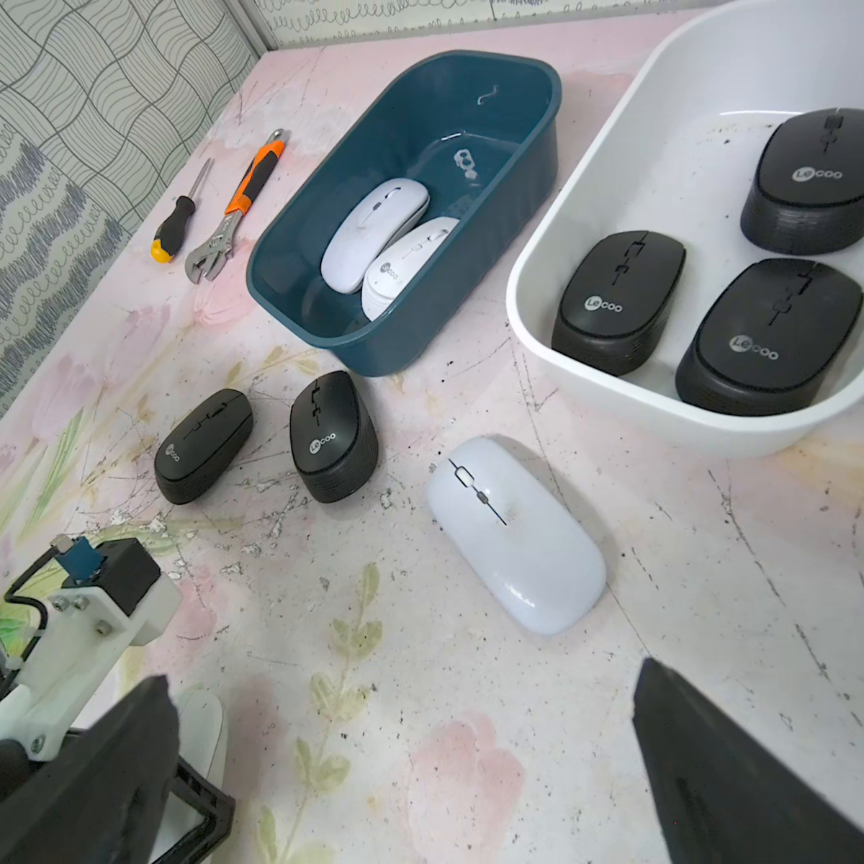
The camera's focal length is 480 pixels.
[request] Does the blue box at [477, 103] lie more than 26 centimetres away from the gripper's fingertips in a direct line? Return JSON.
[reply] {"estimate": true}
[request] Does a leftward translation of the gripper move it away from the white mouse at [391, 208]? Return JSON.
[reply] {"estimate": false}
